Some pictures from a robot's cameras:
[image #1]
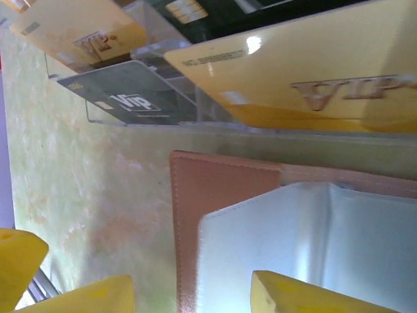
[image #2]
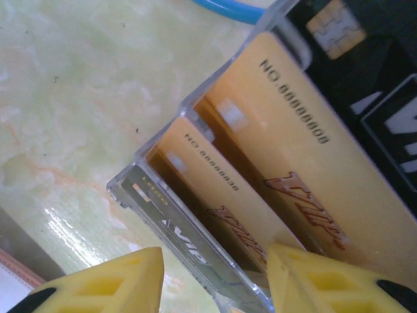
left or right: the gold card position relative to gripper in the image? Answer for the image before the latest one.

Left

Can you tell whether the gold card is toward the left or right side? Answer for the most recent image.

Right

